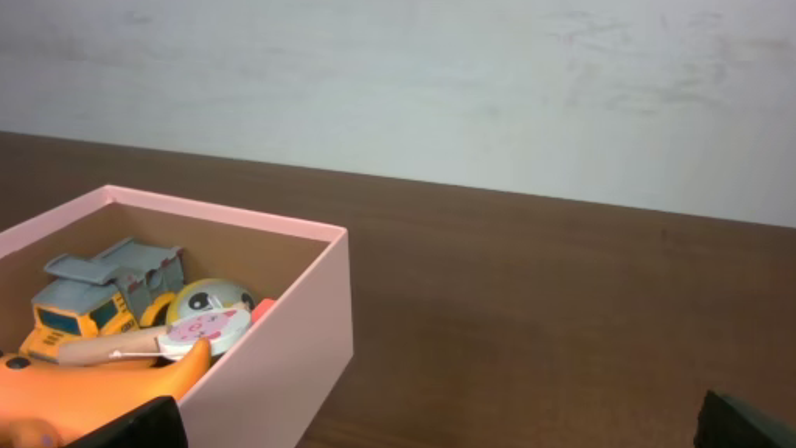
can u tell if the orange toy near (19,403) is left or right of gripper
Left, no doubt.
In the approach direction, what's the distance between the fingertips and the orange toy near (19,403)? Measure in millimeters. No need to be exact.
The orange toy near (19,403): 107 mm.
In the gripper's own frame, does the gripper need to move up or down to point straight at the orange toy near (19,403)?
The gripper should go down.
